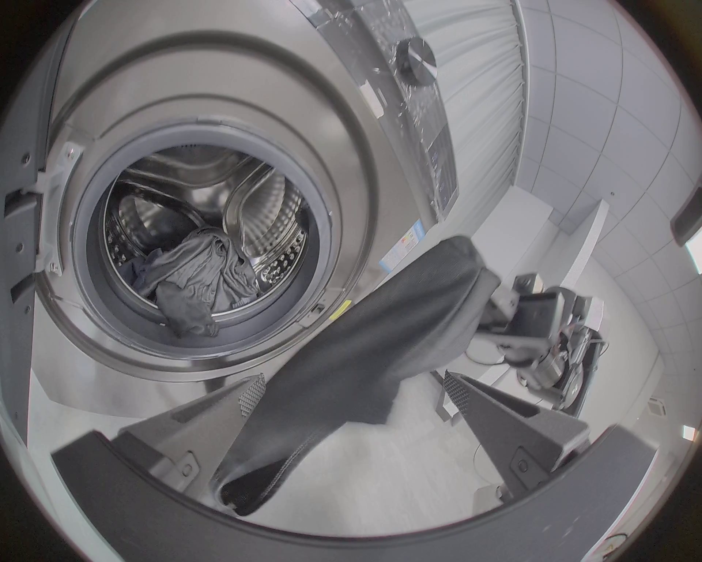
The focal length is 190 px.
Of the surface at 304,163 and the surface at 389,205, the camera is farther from the surface at 389,205.
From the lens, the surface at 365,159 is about 0.19 metres away.
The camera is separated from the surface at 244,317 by 0.32 metres.
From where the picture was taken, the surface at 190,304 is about 0.26 metres away.
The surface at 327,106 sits 0.13 metres from the camera.
